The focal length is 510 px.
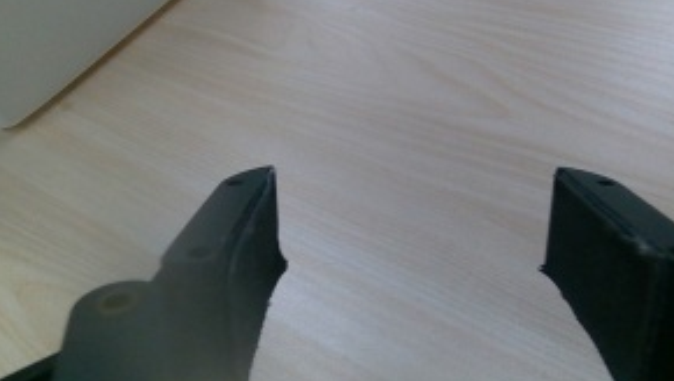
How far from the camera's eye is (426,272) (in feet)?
0.640

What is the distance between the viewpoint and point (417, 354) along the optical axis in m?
0.179

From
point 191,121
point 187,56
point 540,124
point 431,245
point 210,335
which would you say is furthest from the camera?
point 187,56

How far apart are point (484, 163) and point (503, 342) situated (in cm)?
7.8

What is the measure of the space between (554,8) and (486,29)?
0.042 metres

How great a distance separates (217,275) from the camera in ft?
0.237

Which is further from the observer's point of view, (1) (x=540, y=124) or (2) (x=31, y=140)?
(2) (x=31, y=140)

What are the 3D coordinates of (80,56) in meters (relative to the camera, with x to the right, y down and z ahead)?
(-0.132, -0.069, 0.264)

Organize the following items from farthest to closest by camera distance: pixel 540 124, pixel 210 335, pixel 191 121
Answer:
pixel 191 121, pixel 540 124, pixel 210 335

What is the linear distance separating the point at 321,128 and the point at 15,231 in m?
0.140

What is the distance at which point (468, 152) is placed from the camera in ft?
0.731

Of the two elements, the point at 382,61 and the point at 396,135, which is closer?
the point at 396,135

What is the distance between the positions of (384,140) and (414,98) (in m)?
0.029

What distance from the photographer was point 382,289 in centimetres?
19.4

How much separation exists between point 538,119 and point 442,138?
0.151ft

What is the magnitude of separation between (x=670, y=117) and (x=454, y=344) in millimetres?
148

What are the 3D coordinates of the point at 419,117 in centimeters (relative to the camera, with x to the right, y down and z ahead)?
(4.0, -3.5, 23.7)

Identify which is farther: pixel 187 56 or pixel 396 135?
pixel 187 56

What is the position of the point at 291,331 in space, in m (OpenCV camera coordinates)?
(-0.016, 0.052, 0.189)

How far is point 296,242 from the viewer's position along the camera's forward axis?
208mm

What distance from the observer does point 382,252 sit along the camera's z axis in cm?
20.2

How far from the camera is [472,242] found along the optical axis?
0.200 metres

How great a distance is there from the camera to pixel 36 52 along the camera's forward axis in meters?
0.245
